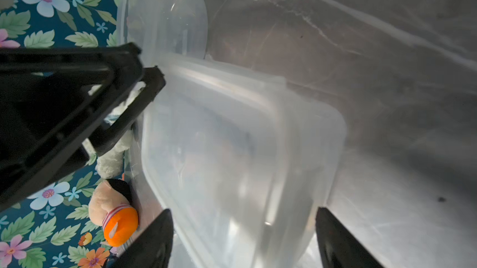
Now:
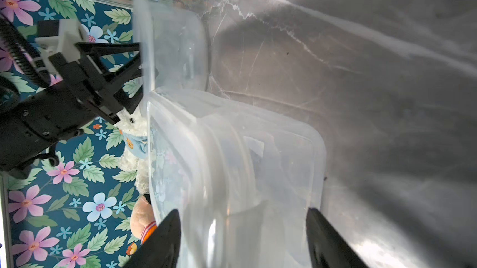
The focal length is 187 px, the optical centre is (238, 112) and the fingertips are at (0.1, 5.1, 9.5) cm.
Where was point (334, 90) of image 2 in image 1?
[345, 71]
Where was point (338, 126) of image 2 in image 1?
[347, 102]
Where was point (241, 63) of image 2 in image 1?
[247, 42]
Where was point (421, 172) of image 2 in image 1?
[412, 134]
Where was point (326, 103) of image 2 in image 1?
[336, 82]
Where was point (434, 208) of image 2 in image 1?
[422, 160]
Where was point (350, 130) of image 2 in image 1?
[357, 105]
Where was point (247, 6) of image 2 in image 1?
out of view
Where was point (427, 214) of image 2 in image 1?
[417, 164]
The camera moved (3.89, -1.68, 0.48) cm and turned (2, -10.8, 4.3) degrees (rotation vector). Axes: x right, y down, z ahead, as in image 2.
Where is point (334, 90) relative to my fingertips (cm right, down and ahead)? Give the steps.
In image 1: (345, 71)
Lens distortion: small
Corrected for the turn = (345, 71) rotated by (-2, 10.8, -4.3) degrees = (393, 62)
Parallax in x = 393 - 334 = 59 px
Pixels from centre = 393 - 238 = 155 px
Depth = (focal length * move right - pixels from centre * move ahead) / parallax = (187 * 3.89 - 155 * 0.48) / 59 = (727.43 - 74.4) / 59 = 653.03 / 59 = 11.1 cm
Right of the camera = (x - centre x) * depth / focal length = (334 - 238) * 11.1 / 187 = 5.7 cm
Down from the camera = (y - centre y) * depth / focal length = (90 - 112) * 11.1 / 187 = -1.3 cm
Offset = (right, down, depth) - fingertips = (5.7, -1.3, 11.1) - (0.1, 5.1, 9.5) = (5.6, -6.4, 1.6) cm
Between the fingers? no
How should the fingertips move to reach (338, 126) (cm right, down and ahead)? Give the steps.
In image 1: (347, 102)
Lens distortion: small
Corrected for the turn = (347, 102) rotated by (-2, 10.8, -4.3) degrees = (399, 97)
Parallax in x = 399 - 338 = 61 px
Pixels from centre = 399 - 238 = 161 px
Depth = (focal length * move right - pixels from centre * move ahead) / parallax = (187 * 3.89 - 161 * 0.48) / 61 = (727.43 - 77.28) / 61 = 650.15 / 61 = 10.7 cm
Right of the camera = (x - centre x) * depth / focal length = (338 - 238) * 10.7 / 187 = 5.7 cm
Down from the camera = (y - centre y) * depth / focal length = (126 - 112) * 10.7 / 187 = 0.8 cm
Offset = (right, down, depth) - fingertips = (5.7, 0.8, 10.7) - (0.1, 5.1, 9.5) = (5.6, -4.3, 1.2) cm
Between the fingers? no
